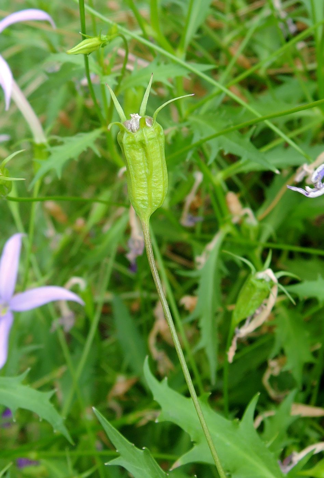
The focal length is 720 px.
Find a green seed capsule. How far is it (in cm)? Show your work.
Position in the image: (143, 157)
Opposite edges: (149, 218), (151, 76)
Size in pixels = sqrt((151 - 149)^2 + (218 - 76)^2) = 142 px
Actual size: about 2.2 cm
Depth = focal length * actual size / size in pixels = 720 * 2.2 / 142 = 11.2 cm
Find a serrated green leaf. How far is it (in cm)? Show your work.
Position in the image: (210, 305)
Opposite edges: (211, 382), (223, 230)
Size in pixels = sqrt((223 - 211)^2 + (382 - 230)^2) = 152 px
Actual size: about 3.3 cm
Depth = focal length * actual size / size in pixels = 720 * 3.3 / 152 = 15.6 cm
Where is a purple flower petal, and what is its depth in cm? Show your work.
Position in the image: (41, 297)
Opposite edges: (9, 302), (78, 296)
Size in pixels = sqrt((78 - 9)^2 + (302 - 296)^2) = 69 px
Actual size: about 1.4 cm
Depth = focal length * actual size / size in pixels = 720 * 1.4 / 69 = 14.6 cm
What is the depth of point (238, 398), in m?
0.172
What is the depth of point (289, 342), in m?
0.157
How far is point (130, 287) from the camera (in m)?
0.204
